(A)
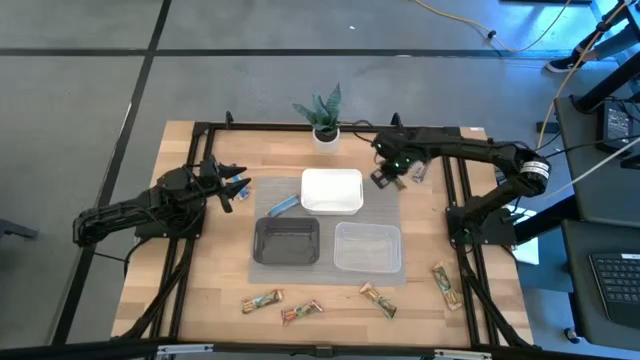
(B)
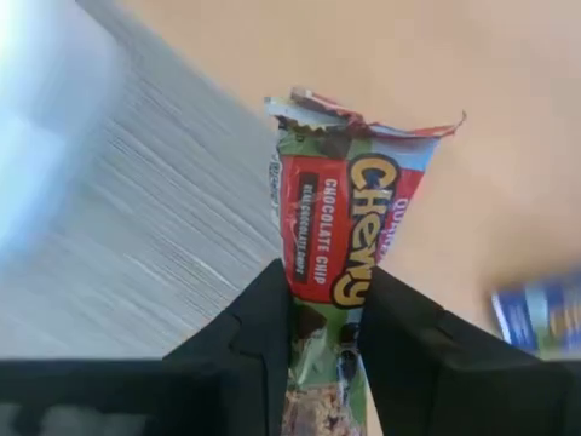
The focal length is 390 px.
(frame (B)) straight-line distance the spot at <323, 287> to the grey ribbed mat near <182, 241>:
11.6 cm
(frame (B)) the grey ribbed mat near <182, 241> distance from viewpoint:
18.6 cm
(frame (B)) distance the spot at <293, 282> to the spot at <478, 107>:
13.6 cm
